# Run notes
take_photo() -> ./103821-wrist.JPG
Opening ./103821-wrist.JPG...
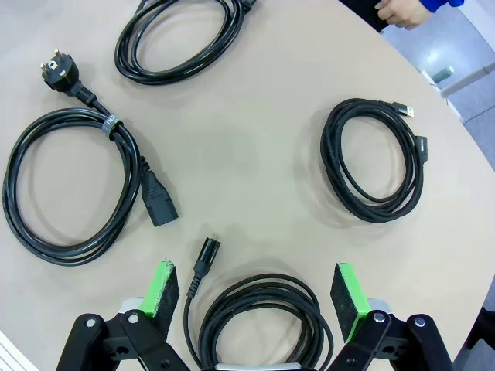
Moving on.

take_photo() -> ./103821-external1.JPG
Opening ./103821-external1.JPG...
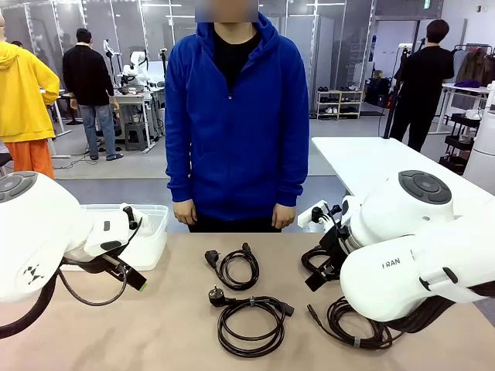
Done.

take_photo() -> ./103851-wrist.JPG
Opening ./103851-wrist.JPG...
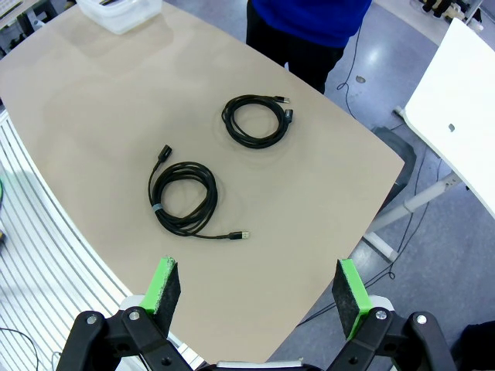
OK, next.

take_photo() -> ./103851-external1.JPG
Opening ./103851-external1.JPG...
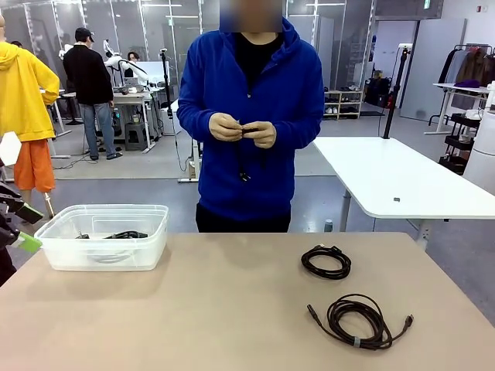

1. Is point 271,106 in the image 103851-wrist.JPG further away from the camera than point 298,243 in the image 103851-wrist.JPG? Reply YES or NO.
YES
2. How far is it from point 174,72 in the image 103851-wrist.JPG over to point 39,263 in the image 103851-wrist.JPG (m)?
0.598 meters
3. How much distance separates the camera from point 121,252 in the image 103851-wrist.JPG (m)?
0.470 meters
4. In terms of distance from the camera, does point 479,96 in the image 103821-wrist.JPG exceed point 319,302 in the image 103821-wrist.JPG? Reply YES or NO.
YES
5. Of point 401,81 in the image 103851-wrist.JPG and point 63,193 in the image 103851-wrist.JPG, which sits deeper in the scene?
Point 401,81 in the image 103851-wrist.JPG
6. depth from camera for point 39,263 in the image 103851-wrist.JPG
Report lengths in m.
0.566 meters
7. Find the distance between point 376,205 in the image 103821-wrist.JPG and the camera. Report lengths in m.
0.287 meters
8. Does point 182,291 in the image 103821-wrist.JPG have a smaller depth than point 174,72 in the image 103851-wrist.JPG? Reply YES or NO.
YES
